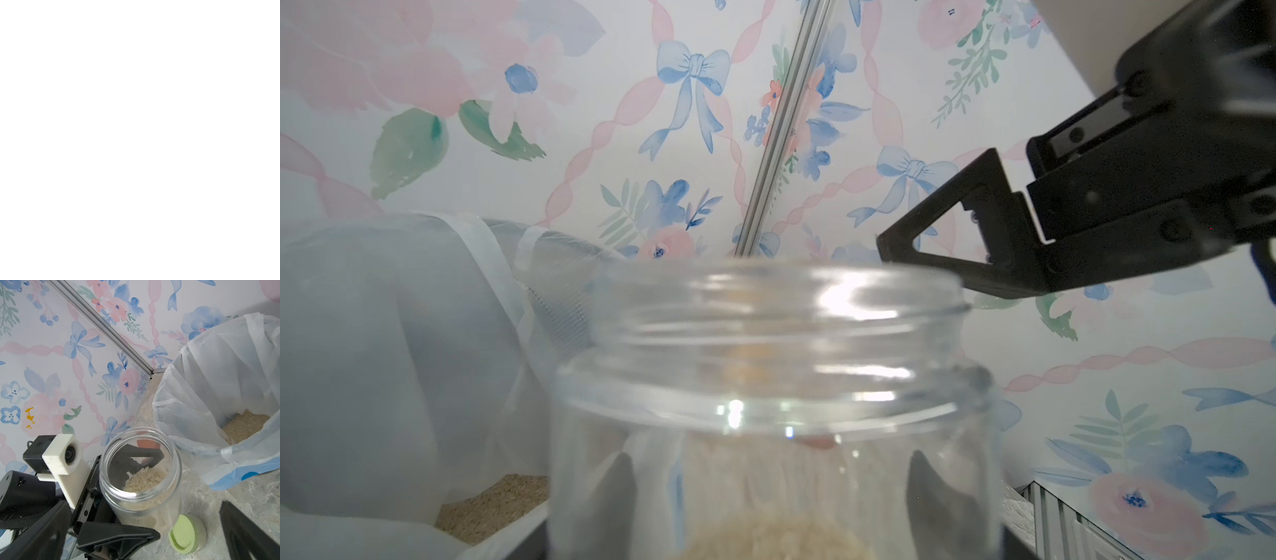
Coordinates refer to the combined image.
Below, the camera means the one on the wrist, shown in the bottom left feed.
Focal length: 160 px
(1) Identify whether the green-lidded jar at [185, 533] is left or right of the gripper in the image.
(A) left
(B) right
Solution: (B) right
(2) how far left or right do the fingers have to go to be in line with the white liner at [248, 377]
(A) left by 20.8 centimetres
(B) right by 20.8 centimetres
Solution: (B) right by 20.8 centimetres
(3) In the wrist-mounted camera's picture, how far above or below the tool's aim does the white liner at [248, 377] appear?
Solution: Up by 1.7 centimetres.
